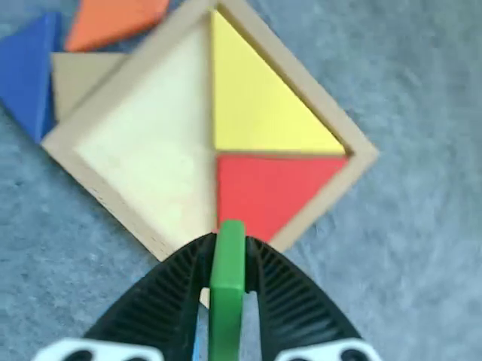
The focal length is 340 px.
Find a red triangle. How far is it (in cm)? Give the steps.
Position in the image: (263, 189)
Endpoints: (280, 229), (282, 156)
Size in pixels = √((282 − 280)² + (229 − 156)²) = 73 px
Physical size ≈ 3.8 cm
Depth = focal length × physical size / size in pixels = 340 × 3.8 / 73 = 17.7 cm
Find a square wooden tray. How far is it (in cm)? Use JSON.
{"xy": [151, 150], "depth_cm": 17.0}
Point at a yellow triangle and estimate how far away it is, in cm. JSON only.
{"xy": [256, 106], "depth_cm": 17.1}
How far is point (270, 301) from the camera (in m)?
0.091
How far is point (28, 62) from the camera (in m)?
0.155
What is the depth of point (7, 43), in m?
0.153
